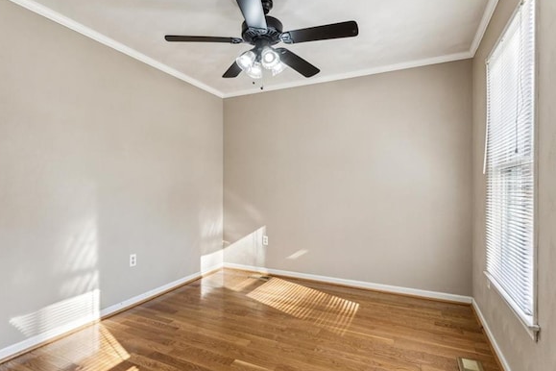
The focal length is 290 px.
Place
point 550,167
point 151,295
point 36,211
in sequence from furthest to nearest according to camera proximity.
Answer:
point 151,295 > point 36,211 > point 550,167

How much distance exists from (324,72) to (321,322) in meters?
2.75

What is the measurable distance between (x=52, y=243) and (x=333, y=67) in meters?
3.26

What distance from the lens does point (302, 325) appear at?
2608 mm

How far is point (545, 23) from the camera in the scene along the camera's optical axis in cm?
143

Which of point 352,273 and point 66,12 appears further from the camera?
point 352,273

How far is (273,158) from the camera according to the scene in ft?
13.3

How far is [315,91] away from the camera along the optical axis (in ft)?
12.5

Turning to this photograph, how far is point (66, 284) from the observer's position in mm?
2393

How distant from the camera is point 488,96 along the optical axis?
244 cm

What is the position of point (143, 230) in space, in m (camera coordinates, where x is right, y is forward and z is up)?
(-1.46, 3.12, -0.48)

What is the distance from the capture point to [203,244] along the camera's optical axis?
399 centimetres

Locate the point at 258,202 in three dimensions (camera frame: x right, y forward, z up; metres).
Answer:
(-0.28, 4.14, -0.24)

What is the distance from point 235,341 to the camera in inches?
91.2

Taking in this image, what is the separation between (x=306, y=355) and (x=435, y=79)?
300 cm

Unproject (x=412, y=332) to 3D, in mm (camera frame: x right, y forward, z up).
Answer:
(1141, 2526, -1249)

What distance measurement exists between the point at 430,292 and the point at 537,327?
1900 millimetres

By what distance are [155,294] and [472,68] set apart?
4.12 m

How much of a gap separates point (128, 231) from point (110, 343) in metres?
1.06

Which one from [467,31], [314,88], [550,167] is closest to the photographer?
[550,167]

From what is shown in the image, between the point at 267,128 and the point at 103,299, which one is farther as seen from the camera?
the point at 267,128

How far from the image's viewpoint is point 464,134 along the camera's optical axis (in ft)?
10.2

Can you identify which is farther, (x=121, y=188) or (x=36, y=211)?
(x=121, y=188)
